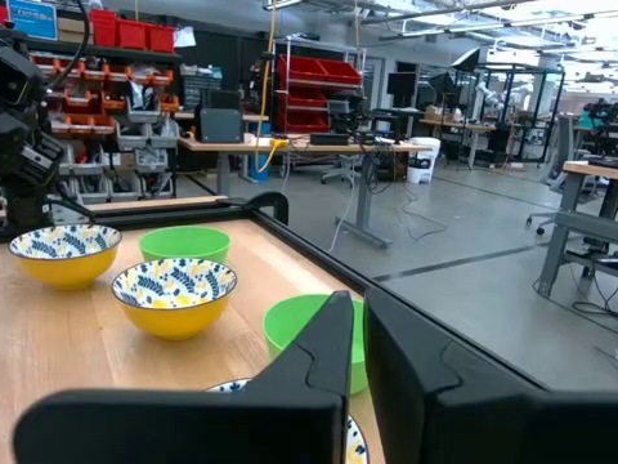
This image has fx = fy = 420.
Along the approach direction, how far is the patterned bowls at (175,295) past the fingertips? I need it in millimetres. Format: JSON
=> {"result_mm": 321}
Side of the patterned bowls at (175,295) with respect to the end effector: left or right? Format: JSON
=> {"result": "left"}
